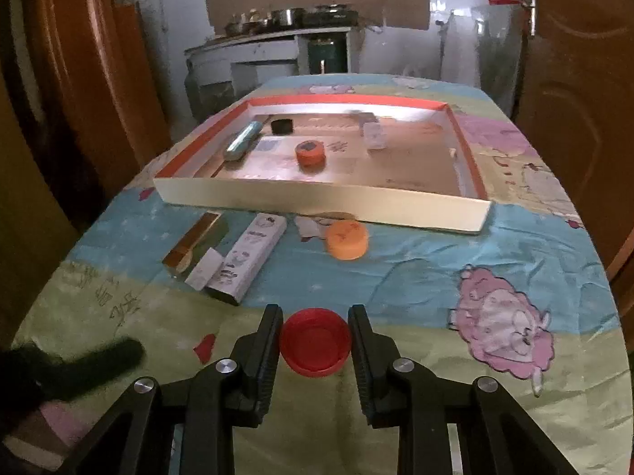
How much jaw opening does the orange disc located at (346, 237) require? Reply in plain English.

Roughly 2.8cm.

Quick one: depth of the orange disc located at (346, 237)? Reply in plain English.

Around 18.8cm.

